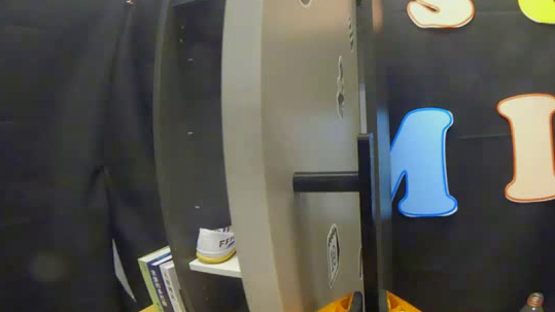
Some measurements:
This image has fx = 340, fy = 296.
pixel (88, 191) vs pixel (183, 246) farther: Pixel (88, 191)
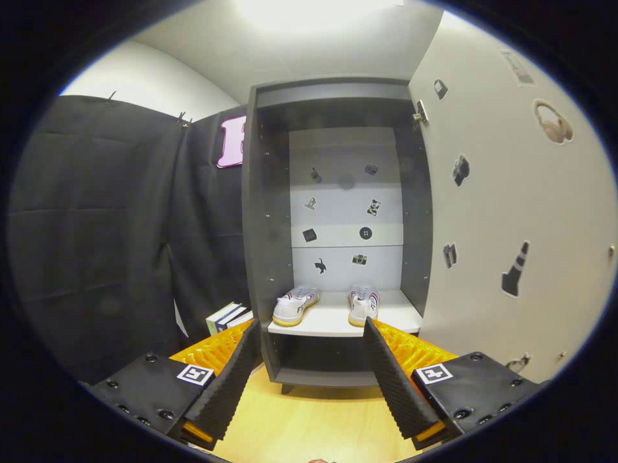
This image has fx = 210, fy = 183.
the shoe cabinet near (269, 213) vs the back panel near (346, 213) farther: The back panel
